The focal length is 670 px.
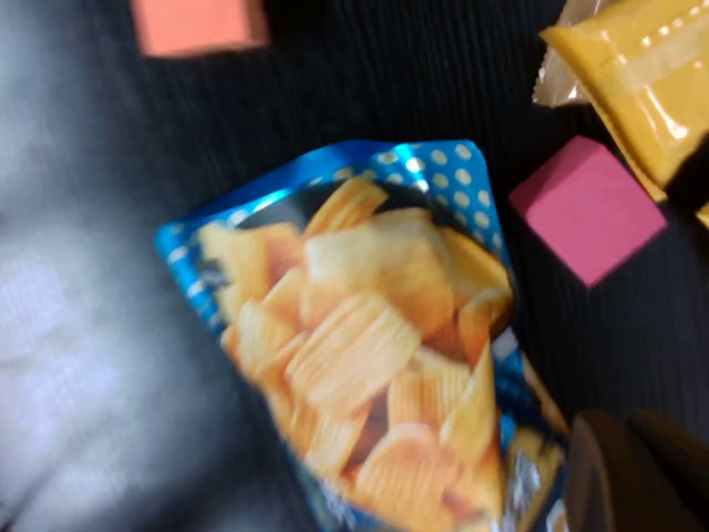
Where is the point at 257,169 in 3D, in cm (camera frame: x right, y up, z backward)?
(-3.8, 4.4, -26.8)

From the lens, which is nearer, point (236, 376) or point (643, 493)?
point (643, 493)

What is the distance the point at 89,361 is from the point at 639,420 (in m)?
0.247

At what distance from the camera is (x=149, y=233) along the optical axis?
278 mm

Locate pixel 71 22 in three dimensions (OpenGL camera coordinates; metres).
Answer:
(-0.105, 0.096, -0.254)

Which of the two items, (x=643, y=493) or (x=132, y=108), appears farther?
(x=132, y=108)

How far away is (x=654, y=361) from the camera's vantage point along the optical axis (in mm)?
293

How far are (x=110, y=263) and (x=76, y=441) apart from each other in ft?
0.288

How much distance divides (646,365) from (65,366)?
0.830ft

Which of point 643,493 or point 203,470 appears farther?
point 203,470

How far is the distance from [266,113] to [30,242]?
0.113 m

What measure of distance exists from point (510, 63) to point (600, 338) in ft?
0.400

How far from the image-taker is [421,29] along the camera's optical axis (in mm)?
251

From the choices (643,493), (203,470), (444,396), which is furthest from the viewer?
(203,470)

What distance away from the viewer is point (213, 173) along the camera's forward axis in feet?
0.885

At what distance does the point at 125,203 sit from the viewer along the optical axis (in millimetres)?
275

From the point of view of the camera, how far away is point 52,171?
0.890ft

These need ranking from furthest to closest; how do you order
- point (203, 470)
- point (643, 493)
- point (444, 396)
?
1. point (203, 470)
2. point (444, 396)
3. point (643, 493)

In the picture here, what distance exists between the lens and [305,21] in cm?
25.1

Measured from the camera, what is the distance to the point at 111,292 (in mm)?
286

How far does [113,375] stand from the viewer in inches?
11.72

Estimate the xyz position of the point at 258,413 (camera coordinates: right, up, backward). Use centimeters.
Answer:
(-4.2, -6.0, -30.3)

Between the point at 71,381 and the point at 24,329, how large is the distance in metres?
0.030
